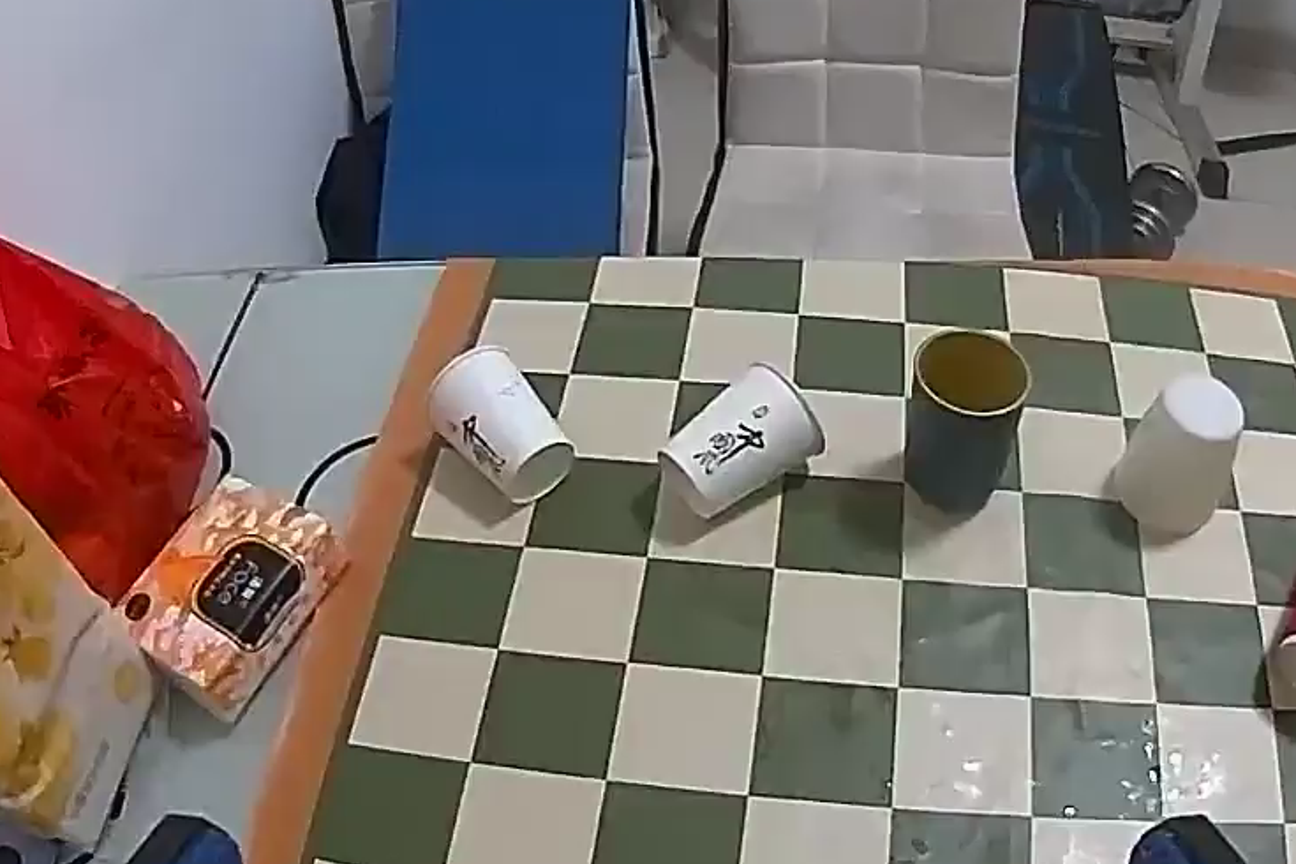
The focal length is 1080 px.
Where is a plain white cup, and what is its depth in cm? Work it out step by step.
Location: (480, 404)
Edge pixels: (450, 364), (547, 489)
Span in the image = sqrt((547 - 450)**2 + (489 - 364)**2) = 158 px
Actual span ~ 10.8 cm
Distance from the camera = focal length * actual span / span in the image = 1080 * 10.8 / 158 = 73.8 cm
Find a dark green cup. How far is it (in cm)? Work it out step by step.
Location: (970, 388)
Edge pixels: (938, 508), (982, 332)
Span in the image = sqrt((982 - 938)**2 + (508 - 332)**2) = 181 px
Actual span ~ 11.9 cm
Distance from the camera = focal length * actual span / span in the image = 1080 * 11.9 / 181 = 71.0 cm
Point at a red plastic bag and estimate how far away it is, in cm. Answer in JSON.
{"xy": [78, 397], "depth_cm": 64.1}
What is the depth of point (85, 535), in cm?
65.5
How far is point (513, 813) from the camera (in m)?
0.603
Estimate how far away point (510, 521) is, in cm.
72.8
